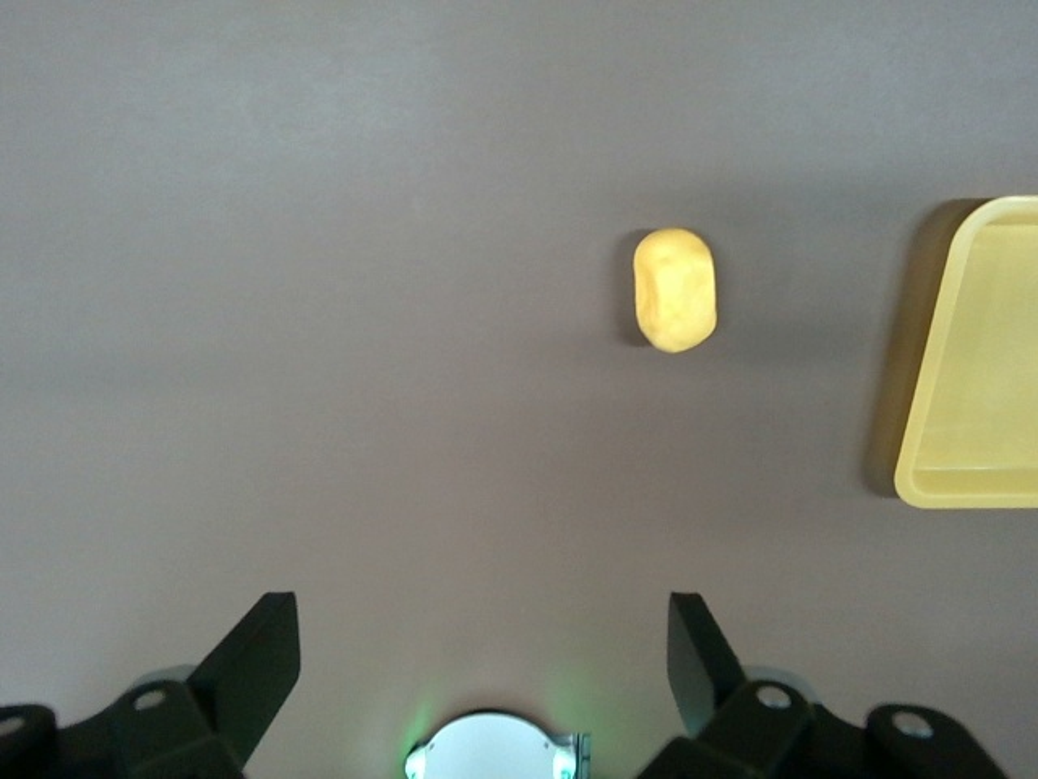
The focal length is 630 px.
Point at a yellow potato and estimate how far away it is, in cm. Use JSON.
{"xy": [675, 296], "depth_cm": 43.8}
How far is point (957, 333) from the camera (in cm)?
49.4
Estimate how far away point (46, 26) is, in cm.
42.5
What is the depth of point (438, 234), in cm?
47.4
